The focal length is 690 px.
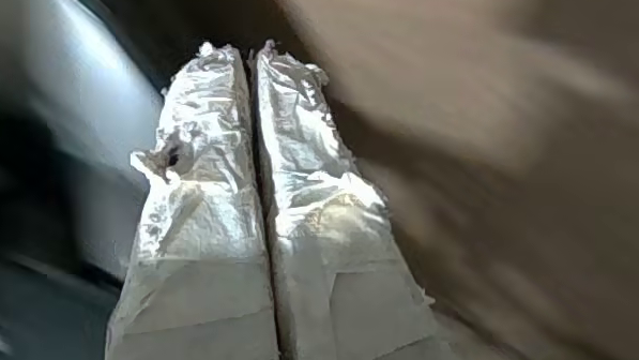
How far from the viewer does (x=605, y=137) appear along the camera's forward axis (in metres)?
0.59

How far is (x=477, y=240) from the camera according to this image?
0.69 metres

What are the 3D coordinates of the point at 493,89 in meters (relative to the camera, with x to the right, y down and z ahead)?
(0.138, -0.075, 0.594)

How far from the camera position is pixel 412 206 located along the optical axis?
2.254 feet

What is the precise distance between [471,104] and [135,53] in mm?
322

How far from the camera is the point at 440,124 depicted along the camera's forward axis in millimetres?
623

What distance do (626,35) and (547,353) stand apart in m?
0.34

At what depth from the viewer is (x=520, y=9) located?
0.56 metres

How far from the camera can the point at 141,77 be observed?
1.252ft

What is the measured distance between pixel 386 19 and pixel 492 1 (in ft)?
0.27

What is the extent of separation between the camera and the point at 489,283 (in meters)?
0.72

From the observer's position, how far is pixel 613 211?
635 millimetres

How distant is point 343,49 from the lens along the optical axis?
60.4 centimetres

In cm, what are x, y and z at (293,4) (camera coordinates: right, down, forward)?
(-2.3, -15.1, 59.4)

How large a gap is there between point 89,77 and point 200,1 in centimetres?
26.3

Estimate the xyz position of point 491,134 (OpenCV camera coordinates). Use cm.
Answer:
(14.0, -4.0, 61.6)
